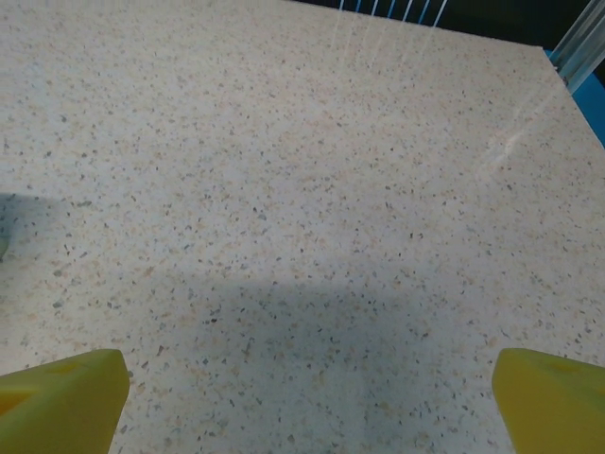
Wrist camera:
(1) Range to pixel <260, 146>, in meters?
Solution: It's roughly 0.26m from the lens.
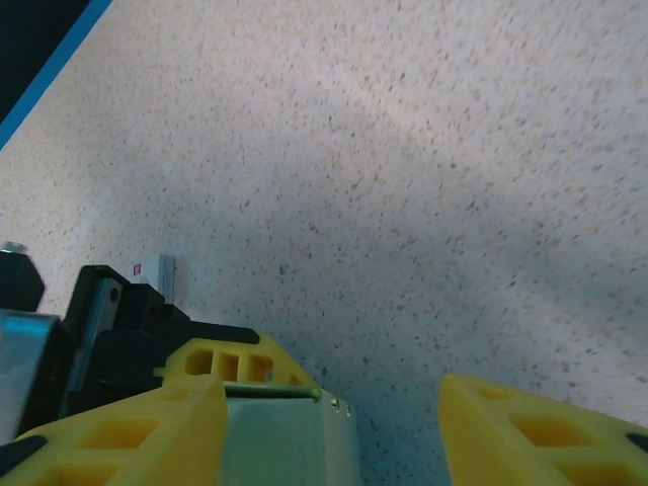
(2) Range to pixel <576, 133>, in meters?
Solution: It's roughly 0.21m from the lens.
